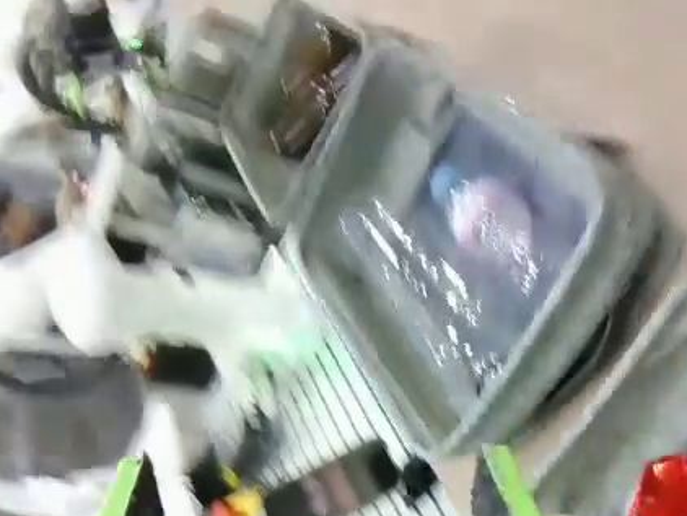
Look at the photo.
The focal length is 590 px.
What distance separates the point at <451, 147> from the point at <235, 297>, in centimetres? Estimated: 47.6cm.
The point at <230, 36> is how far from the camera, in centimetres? Roughly 205.8cm from the viewpoint.
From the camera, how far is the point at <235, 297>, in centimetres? It's 90.1cm away.
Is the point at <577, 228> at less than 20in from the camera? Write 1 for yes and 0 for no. 1
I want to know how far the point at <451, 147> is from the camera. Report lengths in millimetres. Looks like 543mm.
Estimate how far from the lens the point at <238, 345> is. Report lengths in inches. Looks like 36.1in.
